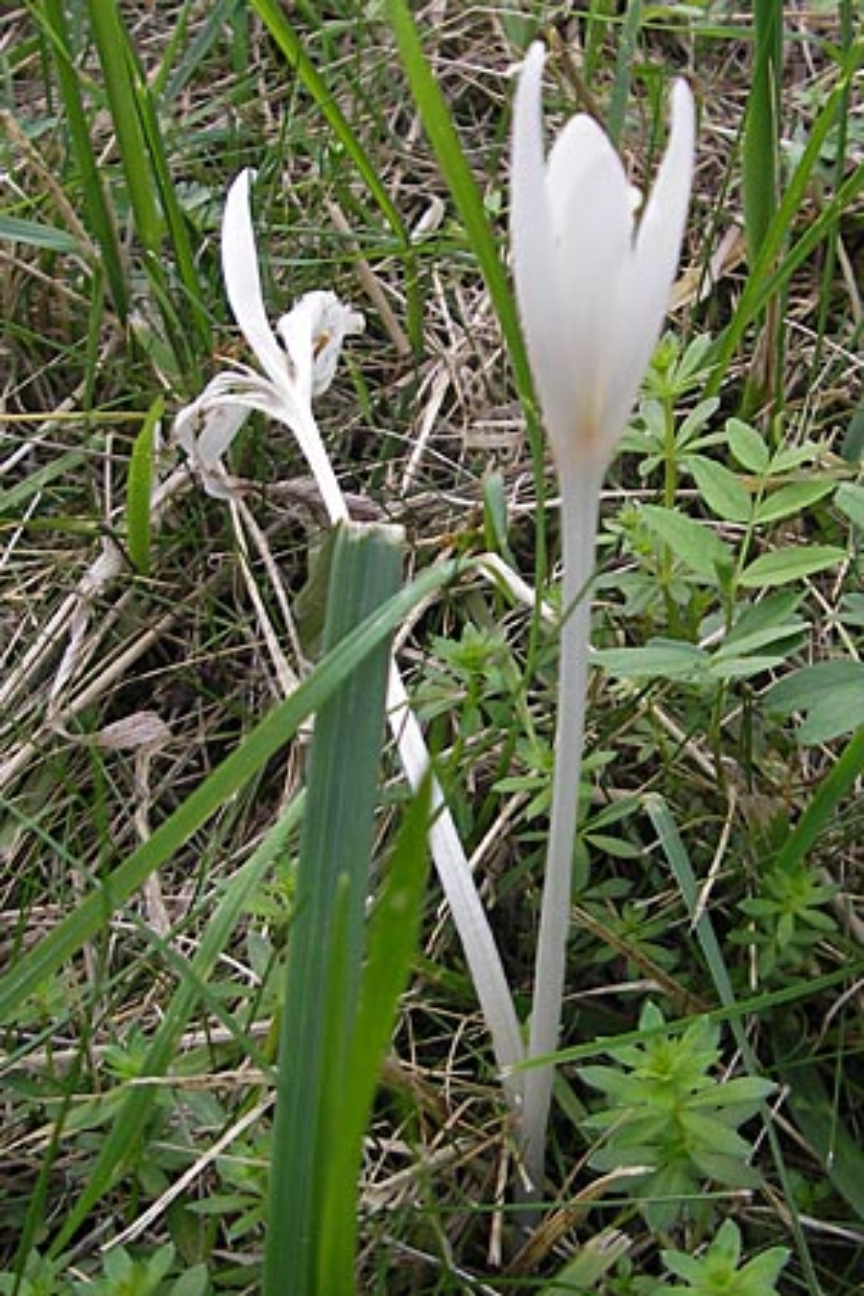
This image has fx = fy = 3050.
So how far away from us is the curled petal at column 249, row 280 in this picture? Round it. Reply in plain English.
From the lens, the curled petal at column 249, row 280 is about 43 centimetres away.
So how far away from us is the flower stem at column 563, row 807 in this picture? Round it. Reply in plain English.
From the lens, the flower stem at column 563, row 807 is about 35 centimetres away.
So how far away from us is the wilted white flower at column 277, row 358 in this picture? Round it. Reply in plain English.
From the lens, the wilted white flower at column 277, row 358 is about 44 centimetres away.
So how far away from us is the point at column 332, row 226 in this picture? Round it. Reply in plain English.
From the lens, the point at column 332, row 226 is about 56 centimetres away.
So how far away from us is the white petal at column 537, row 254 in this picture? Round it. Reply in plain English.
From the lens, the white petal at column 537, row 254 is about 31 centimetres away.
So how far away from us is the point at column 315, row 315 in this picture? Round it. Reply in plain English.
From the lens, the point at column 315, row 315 is about 46 centimetres away.
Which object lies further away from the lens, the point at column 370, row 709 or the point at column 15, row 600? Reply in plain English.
Of the point at column 370, row 709 and the point at column 15, row 600, the one sitting further away is the point at column 15, row 600.
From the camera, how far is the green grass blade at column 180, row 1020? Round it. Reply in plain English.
The green grass blade at column 180, row 1020 is at a depth of 36 centimetres.
